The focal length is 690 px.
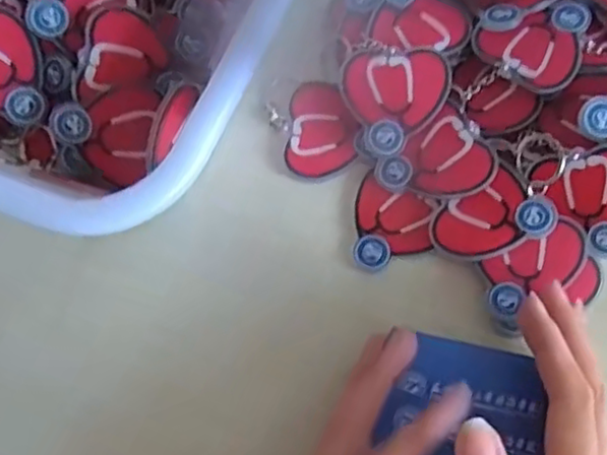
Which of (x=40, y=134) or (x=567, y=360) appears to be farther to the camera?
(x=40, y=134)

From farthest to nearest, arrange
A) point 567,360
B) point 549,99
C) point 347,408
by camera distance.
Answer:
point 549,99 > point 347,408 > point 567,360

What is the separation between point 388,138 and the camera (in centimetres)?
33.4

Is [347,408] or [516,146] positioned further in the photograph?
[516,146]

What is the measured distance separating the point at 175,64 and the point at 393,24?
0.358 feet

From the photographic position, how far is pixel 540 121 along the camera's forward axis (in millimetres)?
327

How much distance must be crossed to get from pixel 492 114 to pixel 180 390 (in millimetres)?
199

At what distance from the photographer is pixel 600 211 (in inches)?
12.23

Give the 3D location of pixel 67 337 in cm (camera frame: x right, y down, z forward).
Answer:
(-11.3, 5.3, 34.9)

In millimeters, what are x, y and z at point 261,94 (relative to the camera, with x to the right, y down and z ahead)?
(-21, -68, 360)

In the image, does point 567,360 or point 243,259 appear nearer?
point 567,360

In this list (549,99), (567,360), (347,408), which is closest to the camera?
(567,360)

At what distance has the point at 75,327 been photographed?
1.147ft

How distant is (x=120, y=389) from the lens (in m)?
0.337

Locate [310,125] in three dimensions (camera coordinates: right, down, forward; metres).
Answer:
(0.004, -0.052, 0.354)

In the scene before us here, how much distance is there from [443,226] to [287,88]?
4.37 inches

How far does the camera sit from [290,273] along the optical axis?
340 mm

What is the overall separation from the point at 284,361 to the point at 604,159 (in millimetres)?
175

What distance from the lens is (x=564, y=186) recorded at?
0.315m

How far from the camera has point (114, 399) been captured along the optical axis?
1.104 feet

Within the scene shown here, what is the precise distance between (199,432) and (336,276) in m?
0.094

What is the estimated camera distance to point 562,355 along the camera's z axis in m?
0.258

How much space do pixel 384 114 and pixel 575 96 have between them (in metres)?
0.093
